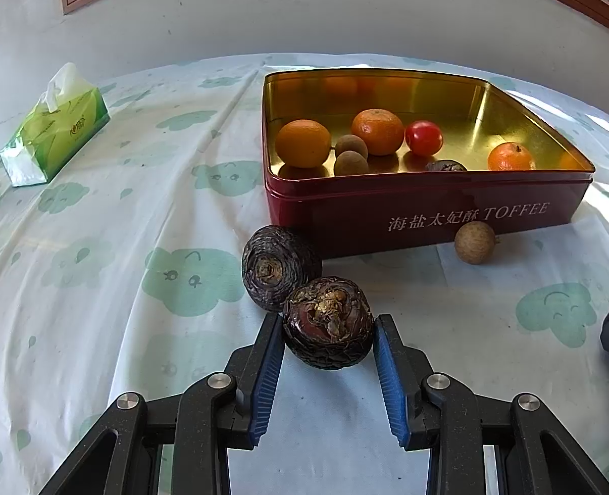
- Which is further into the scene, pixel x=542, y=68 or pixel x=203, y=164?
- Pixel x=542, y=68
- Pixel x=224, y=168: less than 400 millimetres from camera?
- Yes
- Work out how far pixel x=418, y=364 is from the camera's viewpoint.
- 87 millimetres
